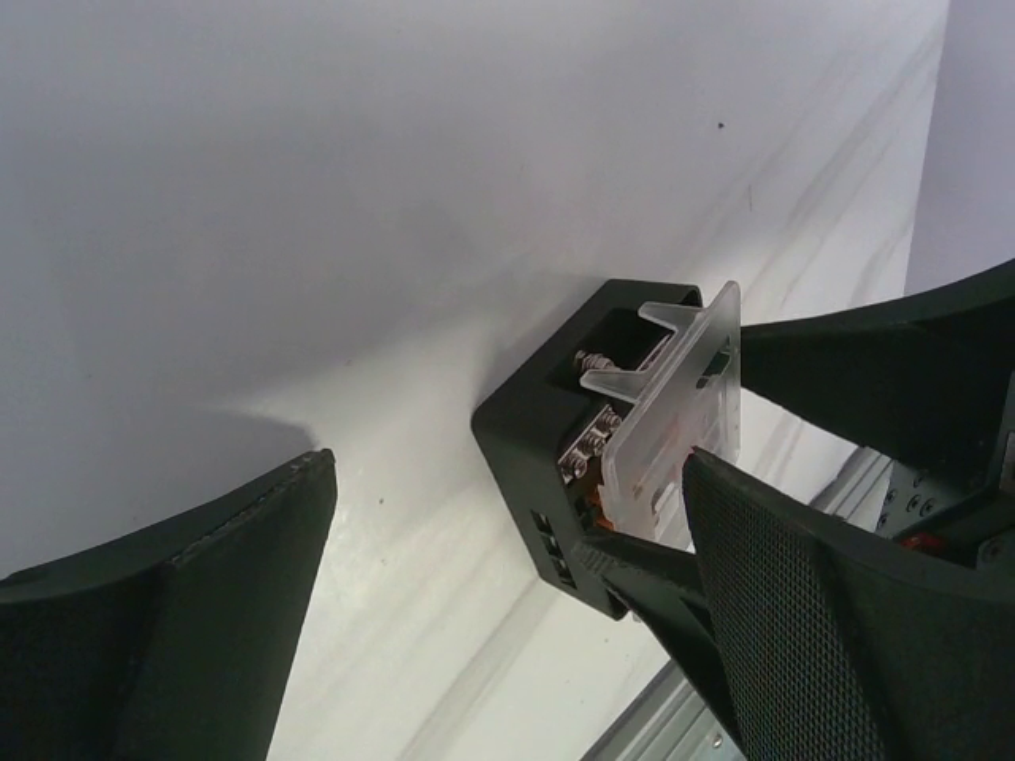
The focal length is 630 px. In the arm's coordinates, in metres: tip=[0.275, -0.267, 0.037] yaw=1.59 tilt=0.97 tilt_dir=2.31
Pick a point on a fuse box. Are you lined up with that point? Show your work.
Fuse box: at (547, 446)
Going straight down, the gripper lands at: (413, 420)
Error right in the picture ≈ 0.022 m
Error up in the picture ≈ -0.006 m
Picture right, in the arm's axes = (cos(yaw), sin(yaw)) = (cos(1.59), sin(1.59)) = (-0.019, 1.000)
Picture up, in the arm's axes = (-sin(yaw), cos(yaw)) = (-1.000, -0.019)
Move = error right × picture right + error up × picture up = 0.022 × (-0.019, 1.000) + (-0.006) × (-1.000, -0.019) = (0.006, 0.022) m
New position = tip + move = (0.275, -0.267) + (0.006, 0.022) = (0.281, -0.245) m
Length of the move = √(0.006² + 0.022²) = 0.023 m
Lined up (within 0.02 m)? 0.023 ≥ 0.02, so no
